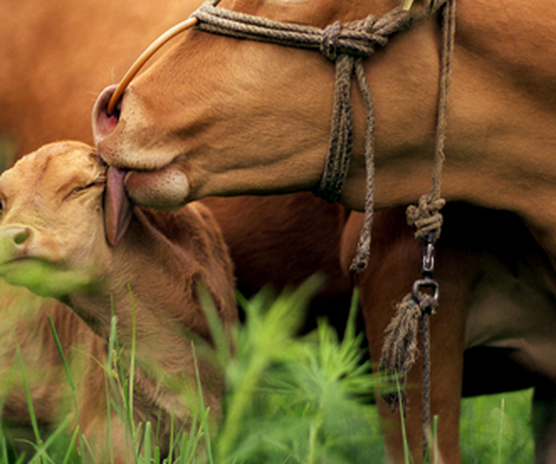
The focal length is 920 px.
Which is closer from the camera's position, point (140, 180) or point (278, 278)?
point (140, 180)

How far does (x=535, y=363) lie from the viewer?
3.09m

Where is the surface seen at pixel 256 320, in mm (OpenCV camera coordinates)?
(-41, 153, 1659)

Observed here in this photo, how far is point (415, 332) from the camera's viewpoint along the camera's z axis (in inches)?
101

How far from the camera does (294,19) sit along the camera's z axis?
2.39m

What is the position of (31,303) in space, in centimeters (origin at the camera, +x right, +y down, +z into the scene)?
(-83, 24, 308)

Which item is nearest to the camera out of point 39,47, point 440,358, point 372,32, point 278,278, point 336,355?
point 336,355

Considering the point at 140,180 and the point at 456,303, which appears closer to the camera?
the point at 140,180

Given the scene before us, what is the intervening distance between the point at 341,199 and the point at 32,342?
1170 mm

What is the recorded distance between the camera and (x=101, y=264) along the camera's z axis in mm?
2493

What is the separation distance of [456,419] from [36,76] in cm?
250

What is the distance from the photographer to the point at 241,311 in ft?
12.5

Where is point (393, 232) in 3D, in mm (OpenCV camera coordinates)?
(357, -2, 2945)

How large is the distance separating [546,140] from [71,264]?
1.33 metres

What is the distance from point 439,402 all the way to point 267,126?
105 centimetres

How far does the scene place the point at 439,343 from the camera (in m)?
2.87

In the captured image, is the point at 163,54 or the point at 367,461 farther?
the point at 367,461

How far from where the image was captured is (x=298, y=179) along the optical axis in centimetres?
249

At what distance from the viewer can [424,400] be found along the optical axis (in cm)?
266

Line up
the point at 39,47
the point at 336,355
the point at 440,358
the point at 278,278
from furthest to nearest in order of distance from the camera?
the point at 39,47 → the point at 278,278 → the point at 440,358 → the point at 336,355

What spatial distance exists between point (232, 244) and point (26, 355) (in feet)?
3.12

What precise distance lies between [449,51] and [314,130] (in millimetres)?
401

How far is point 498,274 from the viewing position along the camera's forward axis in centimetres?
294
